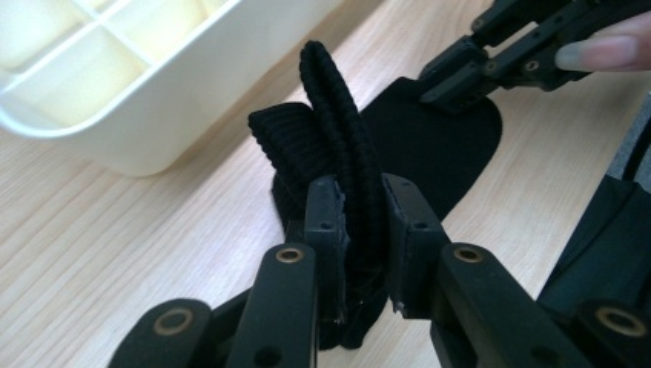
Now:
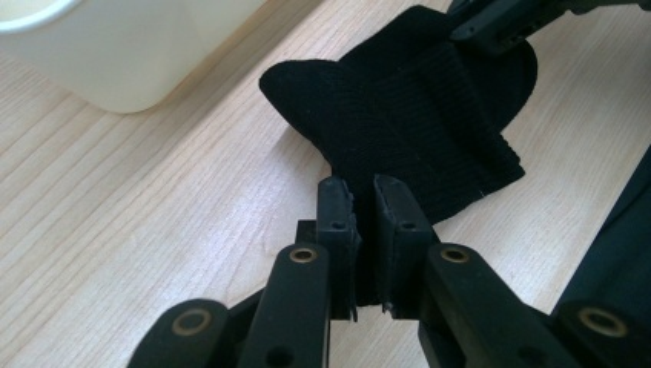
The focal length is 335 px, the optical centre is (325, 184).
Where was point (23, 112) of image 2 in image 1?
[54, 176]
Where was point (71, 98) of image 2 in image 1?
[94, 163]
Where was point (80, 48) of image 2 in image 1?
[112, 138]
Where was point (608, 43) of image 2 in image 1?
[551, 108]
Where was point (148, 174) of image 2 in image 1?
[158, 228]
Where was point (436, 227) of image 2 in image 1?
hidden
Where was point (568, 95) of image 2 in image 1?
[519, 153]
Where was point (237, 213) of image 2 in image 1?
[234, 262]
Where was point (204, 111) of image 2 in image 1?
[207, 172]
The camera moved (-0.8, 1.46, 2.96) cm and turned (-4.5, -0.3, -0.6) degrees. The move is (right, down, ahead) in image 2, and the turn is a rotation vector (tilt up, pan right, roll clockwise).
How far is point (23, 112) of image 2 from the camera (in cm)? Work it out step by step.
Match in image 1: (54, 176)
Lens distortion: small
Corrected for the turn = (54, 176) rotated by (4.5, 0.3, 0.6) degrees = (56, 147)
Disparity in y = 147 − 112 = 35 px
Pixels from centre = 147 − 184 = -37 px
Depth = (focal length × move down − pixels from centre × move ahead) ÷ disparity = (335 × 1.46 − (-37) × 2.96) ÷ 35 = (489.1 − (-109.52)) ÷ 35 = 598.62 ÷ 35 = 17.1 cm
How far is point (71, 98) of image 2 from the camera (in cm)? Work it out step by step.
Match in image 1: (94, 163)
Lens distortion: small
Corrected for the turn = (94, 163) rotated by (4.5, 0.3, 0.6) degrees = (95, 134)
Disparity in y = 134 − 98 = 36 px
Pixels from centre = 134 − 184 = -50 px
Depth = (focal length × move down − pixels from centre × move ahead) ÷ disparity = (335 × 1.46 − (-50) × 2.96) ÷ 36 = (489.1 − (-148)) ÷ 36 = 637.1 ÷ 36 = 17.7 cm
